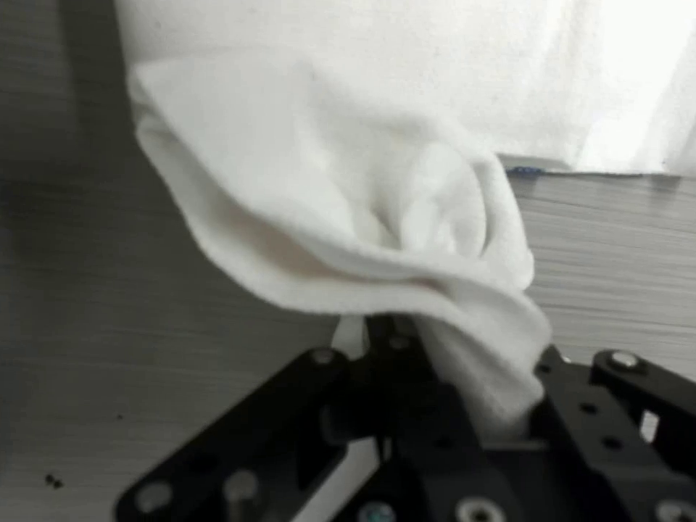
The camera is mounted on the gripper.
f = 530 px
Q: Range to the surface at (18, 444)? Round it.
A: Roughly 18cm
Q: Range to the dish cloth @ (334, 175)? Round it.
A: Roughly 13cm
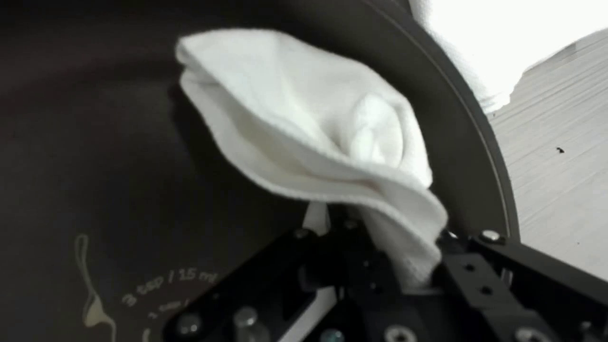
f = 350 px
Q: Range to the cloth @ (308, 109)? Round it.
A: Roughly 13cm
Q: Range to the surface at (47, 254)? Round it.
A: Roughly 15cm
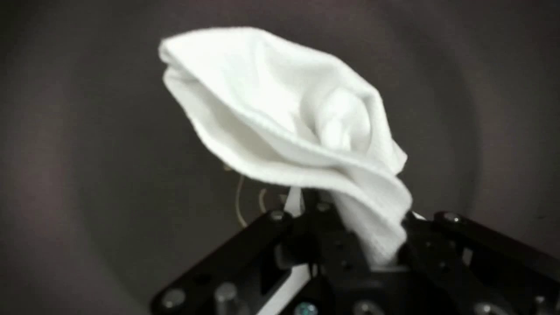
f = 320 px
Q: Range to the cloth @ (368, 218)? Round it.
A: Roughly 11cm
Q: Range to the surface at (483, 236)? Round it.
A: Roughly 11cm
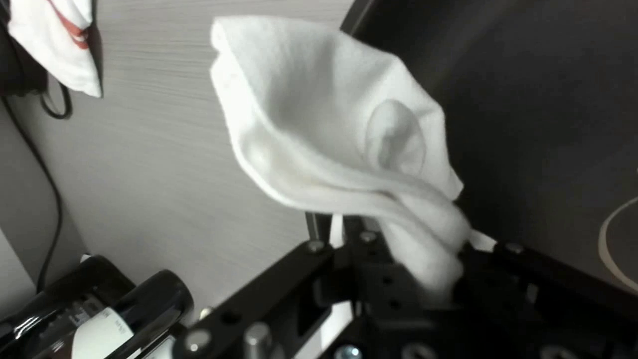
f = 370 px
Q: Range to the surface at (118, 283)? Round it.
A: Roughly 67cm
Q: Range to the surface at (96, 232)? Round it.
A: Roughly 68cm
